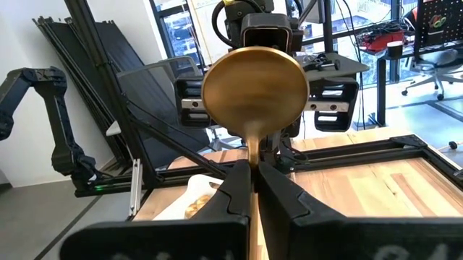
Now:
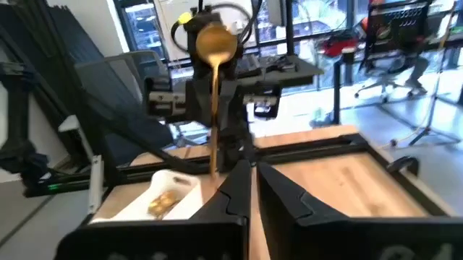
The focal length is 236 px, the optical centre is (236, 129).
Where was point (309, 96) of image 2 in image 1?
hidden
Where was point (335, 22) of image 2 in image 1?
[377, 16]
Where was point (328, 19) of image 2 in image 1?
[368, 14]
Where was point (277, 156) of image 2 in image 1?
[319, 160]
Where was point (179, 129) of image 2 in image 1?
[214, 132]
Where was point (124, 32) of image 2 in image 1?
[162, 40]
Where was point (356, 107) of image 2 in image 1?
[404, 106]
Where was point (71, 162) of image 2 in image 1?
[117, 163]
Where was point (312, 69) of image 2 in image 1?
[356, 66]
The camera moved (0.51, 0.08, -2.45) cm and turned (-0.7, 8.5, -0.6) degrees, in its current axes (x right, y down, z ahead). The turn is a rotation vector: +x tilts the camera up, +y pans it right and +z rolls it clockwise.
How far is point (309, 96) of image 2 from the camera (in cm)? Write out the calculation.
Match in image 1: hidden, so can't triangulate
Depth ≈ 350.6 cm
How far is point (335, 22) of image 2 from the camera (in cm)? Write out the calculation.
Match in image 1: (377, 16)
Lens distortion: small
With the camera's turn undone = (377, 16) rotated by (0.7, -8.5, 0.6) degrees = (335, 22)
Shift in x = 335 - 335 = 0 px, too small to triangulate
Depth ≈ 327.5 cm
